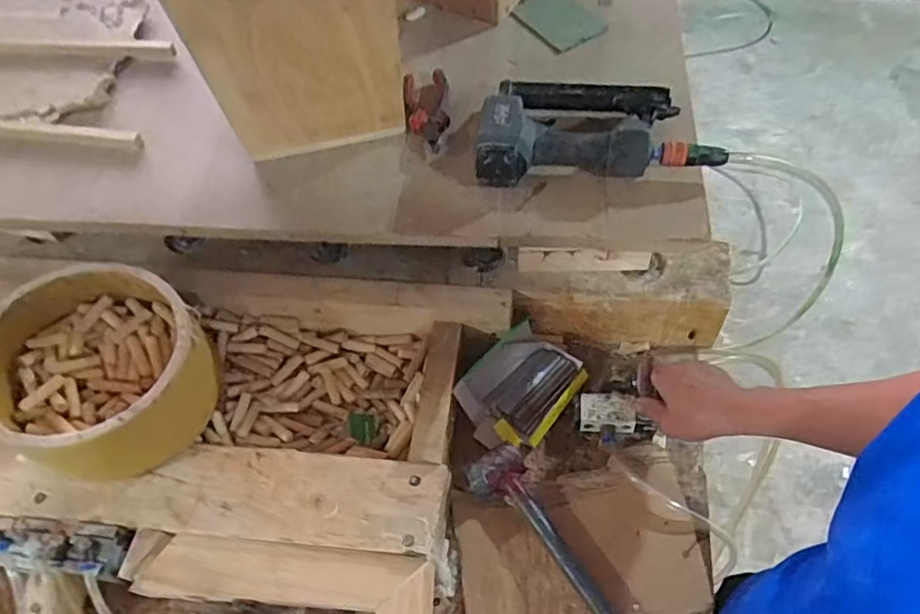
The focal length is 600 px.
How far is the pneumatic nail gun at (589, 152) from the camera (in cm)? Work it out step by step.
Opposite edges: (473, 150), (728, 152)
True size ~ 29.8 cm
Apparent size = sqrt((728 - 473)**2 + (152 - 150)**2) = 255 px
Distance = focal length * true size / apparent size = 600 * 29.8 / 255 = 70.1 cm
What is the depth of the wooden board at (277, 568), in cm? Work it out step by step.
Opposite edges: (142, 564), (403, 583)
True size ~ 27.9 cm
Apparent size = sqrt((403 - 142)**2 + (583 - 564)**2) = 262 px
Distance = focal length * true size / apparent size = 600 * 27.9 / 262 = 63.9 cm
